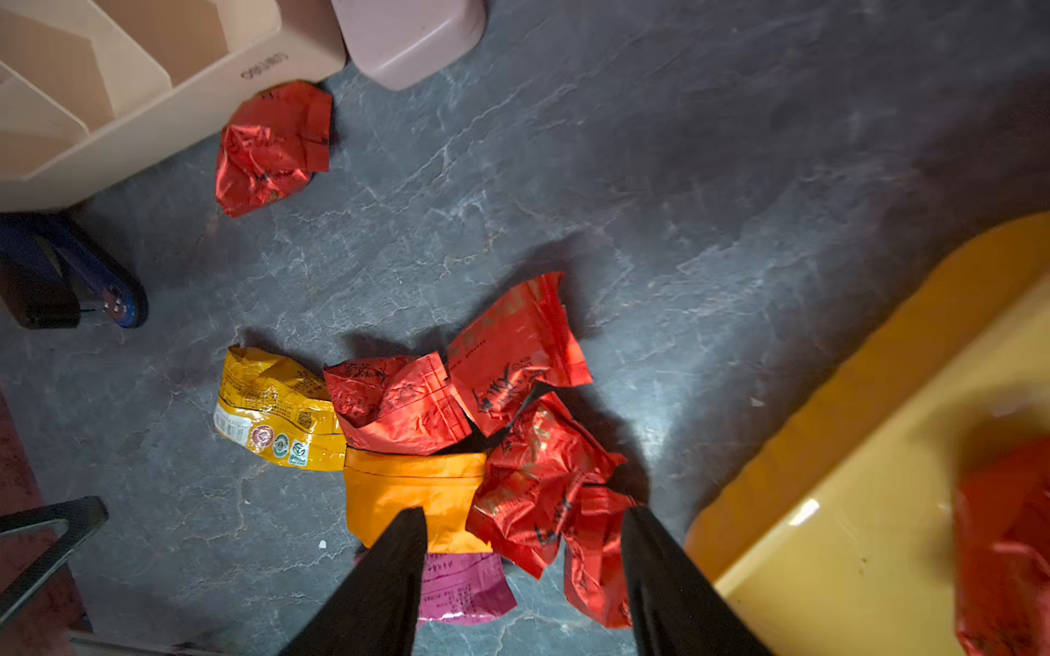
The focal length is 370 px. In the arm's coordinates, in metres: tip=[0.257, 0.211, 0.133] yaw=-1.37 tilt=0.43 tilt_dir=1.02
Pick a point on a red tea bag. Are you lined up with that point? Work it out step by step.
Red tea bag: at (519, 347)
Where the gripper would land: (590, 382)
Gap right in the picture ≈ -0.030 m
Gap up in the picture ≈ 0.025 m
Picture right, in the arm's axes = (cos(yaw), sin(yaw)) = (cos(-1.37), sin(-1.37)) = (0.199, -0.980)
Picture up, in the arm's axes = (-sin(yaw), cos(yaw)) = (0.980, 0.199)
Move = gap right × picture right + gap up × picture up = -0.030 × (0.199, -0.980) + 0.025 × (0.980, 0.199) = (0.019, 0.034) m
Target = tip + move = (0.257, 0.211) + (0.019, 0.034) = (0.276, 0.245) m
Distance to move = √(0.019² + 0.034²) = 0.039 m
Lined up (within 0.02 m)? 0.039 ≥ 0.02, so no
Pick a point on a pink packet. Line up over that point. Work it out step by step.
Pink packet: at (465, 595)
Where the gripper would land: (590, 382)
Gap right in the picture ≈ -0.065 m
Gap up in the picture ≈ -0.122 m
Picture right, in the arm's axes = (cos(yaw), sin(yaw)) = (cos(-1.37), sin(-1.37)) = (0.199, -0.980)
Picture up, in the arm's axes = (-sin(yaw), cos(yaw)) = (0.980, 0.199)
Move = gap right × picture right + gap up × picture up = -0.065 × (0.199, -0.980) + (-0.122) × (0.980, 0.199) = (-0.132, 0.039) m
Target = tip + move = (0.257, 0.211) + (-0.132, 0.039) = (0.125, 0.250) m
Distance to move = √((-0.132)² + 0.039²) = 0.138 m
Already lined up (within 0.02 m)? 0.138 ≥ 0.02, so no
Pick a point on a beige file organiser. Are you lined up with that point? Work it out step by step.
Beige file organiser: at (126, 78)
Where the gripper would land: (590, 382)
Gap right in the picture ≈ -0.290 m
Gap up in the picture ≈ 0.167 m
Picture right, in the arm's axes = (cos(yaw), sin(yaw)) = (cos(-1.37), sin(-1.37)) = (0.199, -0.980)
Picture up, in the arm's axes = (-sin(yaw), cos(yaw)) = (0.980, 0.199)
Move = gap right × picture right + gap up × picture up = -0.290 × (0.199, -0.980) + 0.167 × (0.980, 0.199) = (0.106, 0.317) m
Target = tip + move = (0.257, 0.211) + (0.106, 0.317) = (0.363, 0.528) m
Distance to move = √(0.106² + 0.317²) = 0.334 m
Lined up (within 0.02 m)? 0.334 ≥ 0.02, so no
